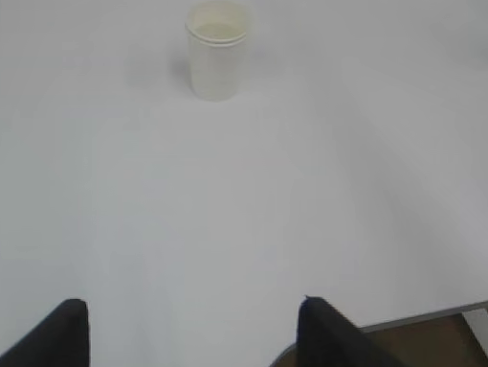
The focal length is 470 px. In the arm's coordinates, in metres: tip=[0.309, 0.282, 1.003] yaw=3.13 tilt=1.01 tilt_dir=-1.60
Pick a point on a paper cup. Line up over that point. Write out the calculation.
Paper cup: pixel (217, 49)
Where the gripper would land: below the picture
Error right in the picture: about 0.033 m
Error up in the picture: about 0.367 m
Picture right, in the arm's axes = (cos(yaw), sin(yaw)) = (cos(3.13), sin(3.13)) = (-1.000, 0.012)
Picture up, in the arm's axes = (-sin(yaw), cos(yaw)) = (-0.012, -1.000)
Move = error right * picture right + error up * picture up = 0.033 * (-1.000, 0.012) + 0.367 * (-0.012, -1.000) = (-0.037, -0.367) m
Goal = tip + move = (0.309, 0.282) + (-0.037, -0.367) = (0.272, -0.085) m
Distance to move = sqrt((-0.037)^2 + (-0.367)^2) = 0.369 m
Lined up to begin with (within 0.02 m)? 0.369 >= 0.02, so no
